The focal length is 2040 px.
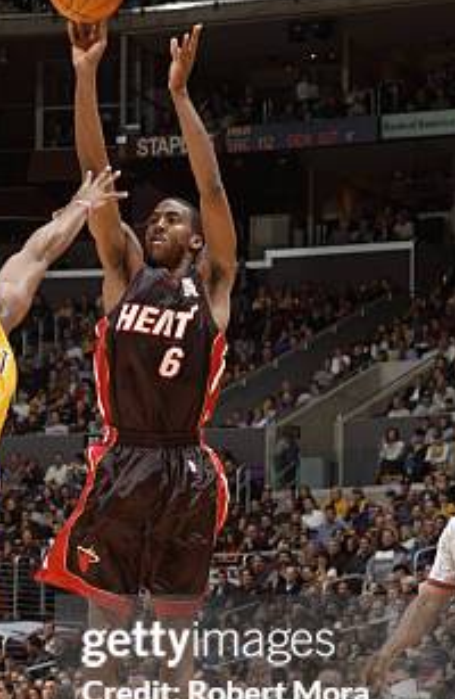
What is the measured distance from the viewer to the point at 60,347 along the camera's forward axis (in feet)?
120

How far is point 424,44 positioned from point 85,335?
10.4m

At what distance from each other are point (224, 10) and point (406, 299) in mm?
6857

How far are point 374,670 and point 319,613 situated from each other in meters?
2.41

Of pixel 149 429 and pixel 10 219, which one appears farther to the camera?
pixel 10 219

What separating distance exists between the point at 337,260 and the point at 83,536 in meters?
30.8

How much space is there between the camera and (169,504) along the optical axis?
8.06 meters

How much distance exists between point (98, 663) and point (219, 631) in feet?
17.0

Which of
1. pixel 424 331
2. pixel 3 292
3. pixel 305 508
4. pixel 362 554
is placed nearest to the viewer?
pixel 3 292

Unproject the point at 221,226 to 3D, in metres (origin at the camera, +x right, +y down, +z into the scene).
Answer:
(-0.02, -0.47, 7.94)

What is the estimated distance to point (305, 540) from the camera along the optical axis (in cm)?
2521

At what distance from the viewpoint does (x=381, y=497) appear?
28.4m

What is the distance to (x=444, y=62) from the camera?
42.7 m

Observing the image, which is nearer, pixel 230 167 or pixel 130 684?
pixel 130 684

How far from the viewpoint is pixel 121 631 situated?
9.13 m

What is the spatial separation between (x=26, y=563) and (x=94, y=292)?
1457 cm

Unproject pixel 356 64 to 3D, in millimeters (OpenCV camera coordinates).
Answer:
(2614, -5786, 42004)

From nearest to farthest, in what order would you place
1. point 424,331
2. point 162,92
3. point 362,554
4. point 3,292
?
1. point 3,292
2. point 362,554
3. point 424,331
4. point 162,92

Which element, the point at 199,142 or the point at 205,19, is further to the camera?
the point at 205,19

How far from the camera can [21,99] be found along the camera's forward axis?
148ft

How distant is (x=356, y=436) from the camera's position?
32.1 meters

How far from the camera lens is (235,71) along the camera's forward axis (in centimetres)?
4347

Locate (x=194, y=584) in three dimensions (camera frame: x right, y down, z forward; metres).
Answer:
(-0.13, 0.93, 8.13)
